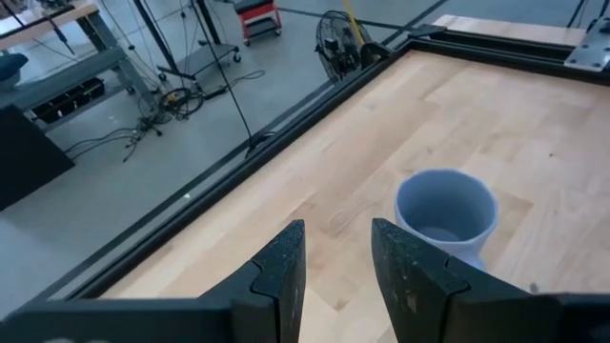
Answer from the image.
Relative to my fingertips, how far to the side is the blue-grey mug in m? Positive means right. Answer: 0.133
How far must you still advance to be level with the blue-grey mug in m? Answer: 0.195
